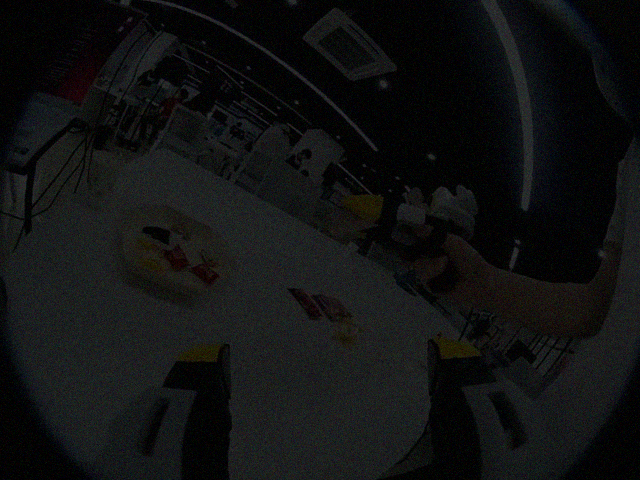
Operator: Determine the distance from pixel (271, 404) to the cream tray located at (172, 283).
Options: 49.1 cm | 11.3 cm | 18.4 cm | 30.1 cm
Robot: 18.4 cm
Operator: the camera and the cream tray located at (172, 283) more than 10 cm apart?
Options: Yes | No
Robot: Yes
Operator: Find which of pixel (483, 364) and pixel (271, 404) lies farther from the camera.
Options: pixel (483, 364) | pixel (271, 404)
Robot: pixel (271, 404)
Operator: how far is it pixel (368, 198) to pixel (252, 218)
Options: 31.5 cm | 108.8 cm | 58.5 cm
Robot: 58.5 cm
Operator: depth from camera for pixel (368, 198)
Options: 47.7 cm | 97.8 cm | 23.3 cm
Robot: 23.3 cm
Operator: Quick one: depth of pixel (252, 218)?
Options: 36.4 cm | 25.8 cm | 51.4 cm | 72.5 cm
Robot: 72.5 cm
